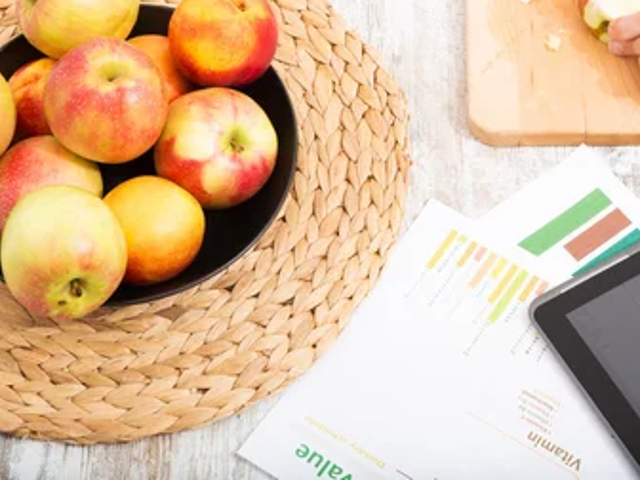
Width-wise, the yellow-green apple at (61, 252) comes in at 6.9 cm.
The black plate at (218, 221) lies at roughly 96.5 cm from the camera.
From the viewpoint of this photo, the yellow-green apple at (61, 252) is 87.4 cm away.
